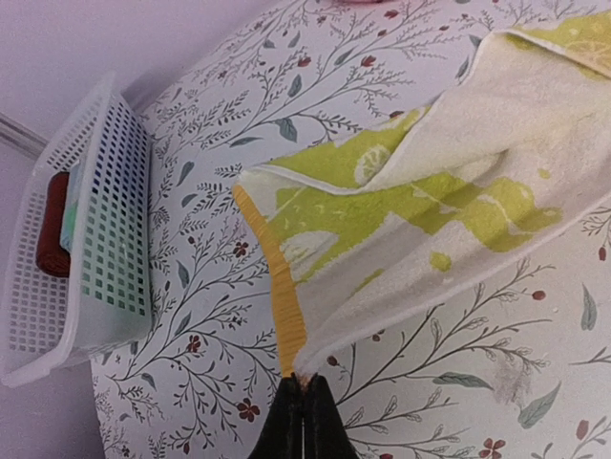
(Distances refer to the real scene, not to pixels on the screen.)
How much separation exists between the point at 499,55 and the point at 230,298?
0.292 metres

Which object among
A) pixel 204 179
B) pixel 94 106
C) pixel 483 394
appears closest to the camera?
pixel 483 394

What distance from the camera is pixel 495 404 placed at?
139 millimetres

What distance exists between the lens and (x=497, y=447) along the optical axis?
0.128 m

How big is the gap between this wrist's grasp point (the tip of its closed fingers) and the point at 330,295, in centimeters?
10.2

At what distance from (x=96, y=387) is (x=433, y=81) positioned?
469 millimetres

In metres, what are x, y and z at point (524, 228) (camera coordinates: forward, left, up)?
(0.157, -0.127, -0.002)

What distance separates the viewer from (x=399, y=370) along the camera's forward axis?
17.3cm

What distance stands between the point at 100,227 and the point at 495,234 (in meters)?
0.295

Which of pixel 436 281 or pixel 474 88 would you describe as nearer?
pixel 436 281

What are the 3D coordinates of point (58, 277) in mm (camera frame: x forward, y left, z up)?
(366, 343, -74)

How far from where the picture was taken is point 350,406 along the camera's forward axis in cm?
17.7

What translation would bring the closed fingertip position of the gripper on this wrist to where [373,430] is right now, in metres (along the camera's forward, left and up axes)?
(0.072, -0.042, -0.071)

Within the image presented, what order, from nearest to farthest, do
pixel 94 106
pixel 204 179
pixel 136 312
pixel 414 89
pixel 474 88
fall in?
pixel 474 88 < pixel 414 89 < pixel 136 312 < pixel 204 179 < pixel 94 106

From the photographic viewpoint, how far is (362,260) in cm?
19.5

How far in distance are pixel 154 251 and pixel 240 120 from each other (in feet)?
0.542

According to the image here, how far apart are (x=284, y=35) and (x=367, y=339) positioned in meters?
0.345

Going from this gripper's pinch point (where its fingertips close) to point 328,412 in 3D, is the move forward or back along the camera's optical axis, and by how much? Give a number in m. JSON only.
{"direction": "back", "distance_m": 0.023}

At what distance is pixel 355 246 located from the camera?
20.3 cm

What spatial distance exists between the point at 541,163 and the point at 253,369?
0.240 m

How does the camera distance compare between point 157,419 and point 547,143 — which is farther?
point 157,419

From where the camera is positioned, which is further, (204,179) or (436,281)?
(204,179)

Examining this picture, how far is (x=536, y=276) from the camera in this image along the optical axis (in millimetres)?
152

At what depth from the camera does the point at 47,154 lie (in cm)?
39.0

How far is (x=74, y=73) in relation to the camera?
38.2 centimetres

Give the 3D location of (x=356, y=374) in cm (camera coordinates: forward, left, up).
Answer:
(18.4, -3.3, -9.2)

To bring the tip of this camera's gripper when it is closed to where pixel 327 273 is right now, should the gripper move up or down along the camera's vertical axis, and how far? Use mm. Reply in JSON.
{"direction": "up", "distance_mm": 21}
